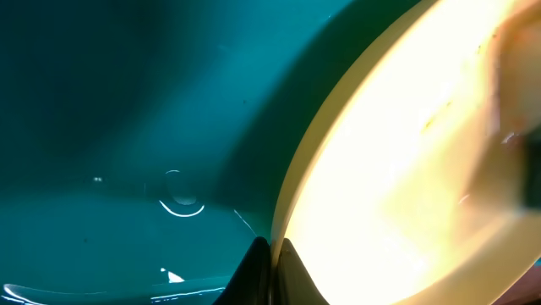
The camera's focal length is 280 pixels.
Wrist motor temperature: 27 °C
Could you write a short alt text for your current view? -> Close-up of dark gripper tips beside a pale curved rim over a shiny teal surface.
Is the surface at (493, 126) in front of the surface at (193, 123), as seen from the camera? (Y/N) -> N
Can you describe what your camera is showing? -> I see a glossy teal surface on the left, a pale, shiny object with a curved rim on the right, and dark gripper tips at the bottom.
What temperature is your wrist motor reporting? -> My wrist motor is reporting 27 °C.
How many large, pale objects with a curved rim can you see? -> I can see one large, pale object with a curved rim.
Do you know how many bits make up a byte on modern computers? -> A byte is made up of eight bits.
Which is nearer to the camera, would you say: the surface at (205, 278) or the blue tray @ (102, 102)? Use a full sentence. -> Weighing the surface at (205, 278) against the blue tray @ (102, 102) for camera distance, the nearer is the blue tray @ (102, 102).
